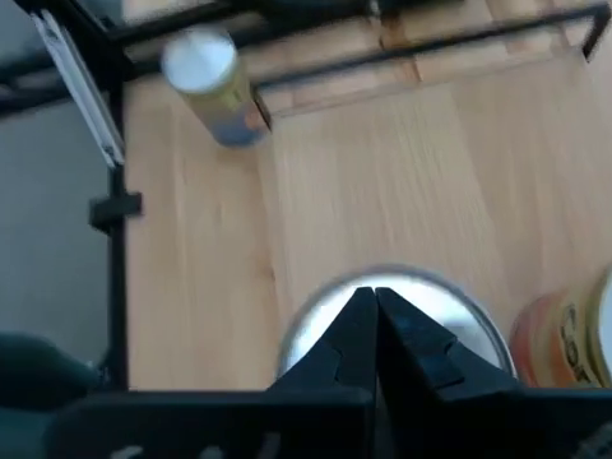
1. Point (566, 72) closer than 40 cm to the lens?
yep
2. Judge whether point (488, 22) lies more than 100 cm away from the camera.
nope
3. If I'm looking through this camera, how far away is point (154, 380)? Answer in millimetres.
about 387 mm
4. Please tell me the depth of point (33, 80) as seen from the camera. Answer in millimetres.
about 542 mm
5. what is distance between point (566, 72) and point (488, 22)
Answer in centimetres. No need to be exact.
about 24 cm
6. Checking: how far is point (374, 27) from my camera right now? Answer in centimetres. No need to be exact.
about 46 cm
